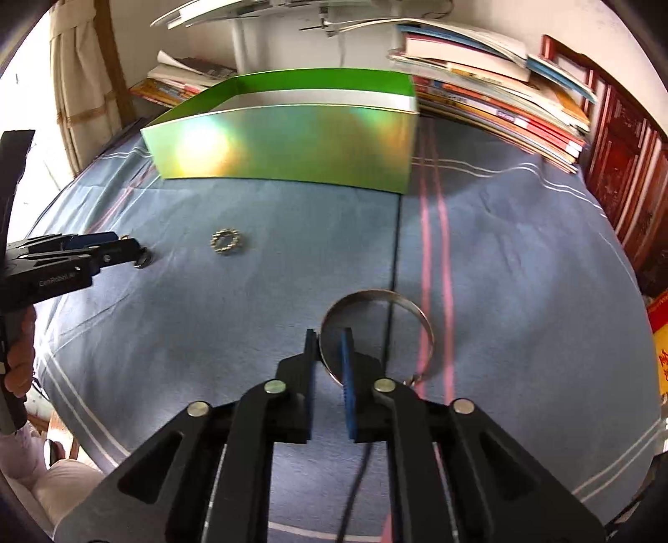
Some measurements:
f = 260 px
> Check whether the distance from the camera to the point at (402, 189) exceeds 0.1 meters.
yep
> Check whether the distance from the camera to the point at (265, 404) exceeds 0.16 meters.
nope
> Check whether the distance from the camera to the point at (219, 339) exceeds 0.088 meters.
yep
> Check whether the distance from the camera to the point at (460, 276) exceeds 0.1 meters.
yep
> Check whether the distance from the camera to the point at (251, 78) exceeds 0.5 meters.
nope
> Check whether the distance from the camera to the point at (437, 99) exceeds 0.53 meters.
nope
